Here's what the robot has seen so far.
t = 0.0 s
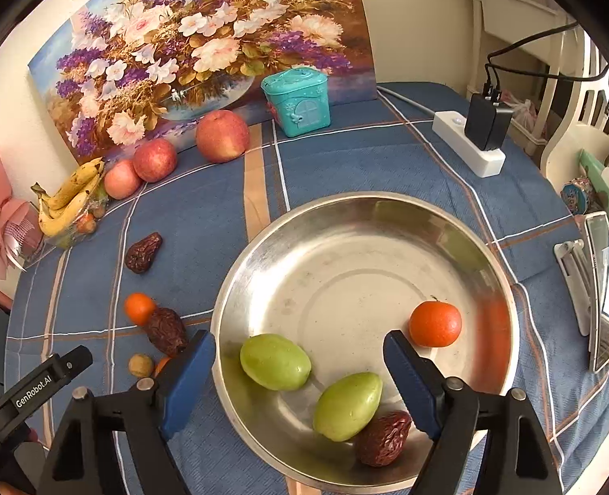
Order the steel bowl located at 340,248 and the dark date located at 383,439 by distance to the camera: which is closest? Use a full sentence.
Out of the steel bowl located at 340,248 and the dark date located at 383,439, closest to the camera is the dark date.
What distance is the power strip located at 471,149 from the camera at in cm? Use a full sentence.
From the look of it, the power strip located at 471,149 is 24.2 cm from the camera.
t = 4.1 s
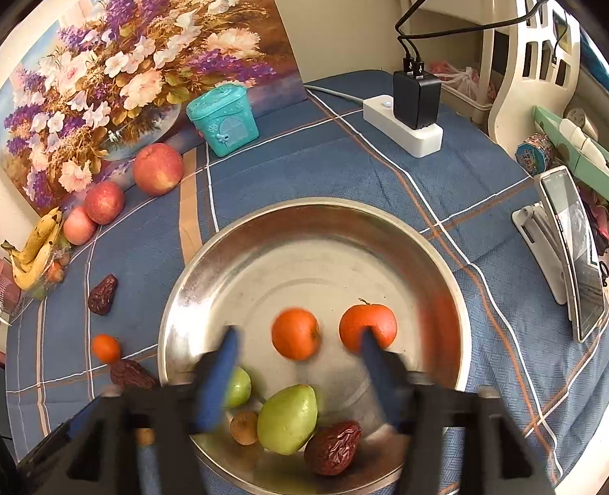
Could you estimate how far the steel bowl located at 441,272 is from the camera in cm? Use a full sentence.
Along the camera's viewing axis, the steel bowl located at 441,272 is 15.7 cm out.
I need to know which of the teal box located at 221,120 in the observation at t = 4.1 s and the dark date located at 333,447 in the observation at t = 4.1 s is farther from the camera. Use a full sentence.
As for the teal box located at 221,120 in the observation at t = 4.1 s and the dark date located at 333,447 in the observation at t = 4.1 s, the farther away is the teal box.
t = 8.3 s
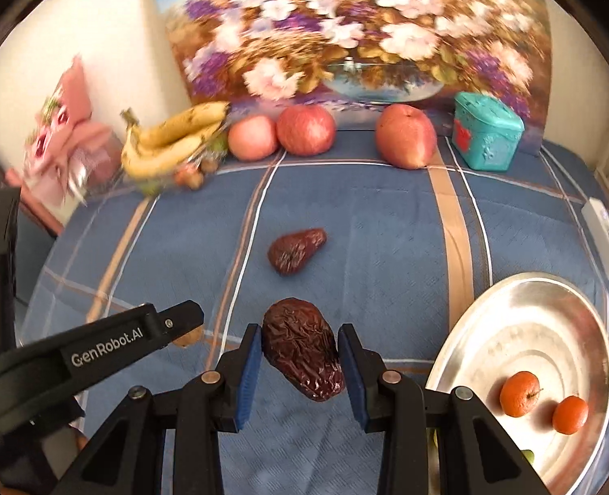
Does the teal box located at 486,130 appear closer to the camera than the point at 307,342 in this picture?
no
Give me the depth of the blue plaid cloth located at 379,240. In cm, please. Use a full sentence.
The depth of the blue plaid cloth located at 379,240 is 22.3 cm.
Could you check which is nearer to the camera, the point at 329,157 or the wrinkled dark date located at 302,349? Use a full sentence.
Of the two, the point at 329,157 and the wrinkled dark date located at 302,349, the one nearest the camera is the wrinkled dark date located at 302,349.
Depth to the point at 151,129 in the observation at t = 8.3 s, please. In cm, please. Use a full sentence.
The distance between the lens and the point at 151,129 in the observation at t = 8.3 s is 31.7 cm.
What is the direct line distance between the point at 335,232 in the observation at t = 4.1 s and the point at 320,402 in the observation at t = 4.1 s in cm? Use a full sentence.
The vector from the point at 335,232 in the observation at t = 4.1 s to the point at 320,402 in the observation at t = 4.1 s has a length of 13.9 cm.
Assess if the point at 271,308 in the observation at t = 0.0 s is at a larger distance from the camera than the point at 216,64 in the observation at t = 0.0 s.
no
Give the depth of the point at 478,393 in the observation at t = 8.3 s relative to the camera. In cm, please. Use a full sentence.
The point at 478,393 in the observation at t = 8.3 s lies at roughly 13.3 cm from the camera.
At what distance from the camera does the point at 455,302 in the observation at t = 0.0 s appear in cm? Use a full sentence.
Along the camera's viewing axis, the point at 455,302 in the observation at t = 0.0 s is 17.8 cm out.
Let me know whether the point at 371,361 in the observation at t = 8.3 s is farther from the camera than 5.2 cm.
yes
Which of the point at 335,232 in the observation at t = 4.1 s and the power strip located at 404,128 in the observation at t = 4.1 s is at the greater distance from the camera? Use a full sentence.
For the point at 335,232 in the observation at t = 4.1 s versus the power strip located at 404,128 in the observation at t = 4.1 s, the deeper object is the power strip located at 404,128 in the observation at t = 4.1 s.
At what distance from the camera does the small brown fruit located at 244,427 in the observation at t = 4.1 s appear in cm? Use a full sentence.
Seen from the camera, the small brown fruit located at 244,427 in the observation at t = 4.1 s lies at a depth of 13.7 cm.
